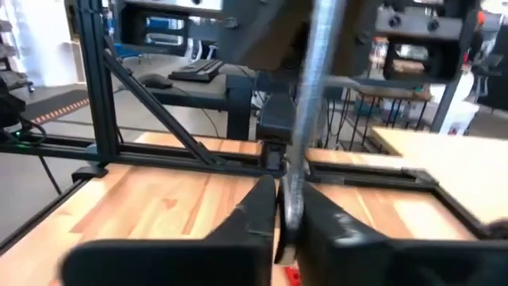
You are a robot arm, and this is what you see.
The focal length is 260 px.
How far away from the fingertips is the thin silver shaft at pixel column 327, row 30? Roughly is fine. About 6 cm.
